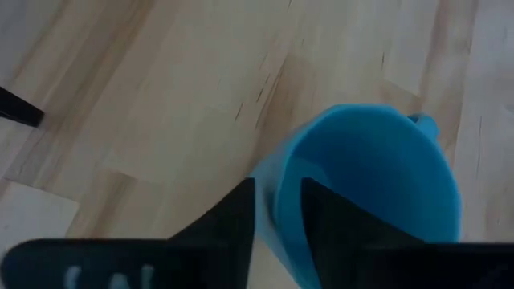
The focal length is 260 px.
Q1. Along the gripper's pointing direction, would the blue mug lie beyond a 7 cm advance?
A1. No

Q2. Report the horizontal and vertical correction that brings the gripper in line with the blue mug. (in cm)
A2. right: 4.8; up: 0.6

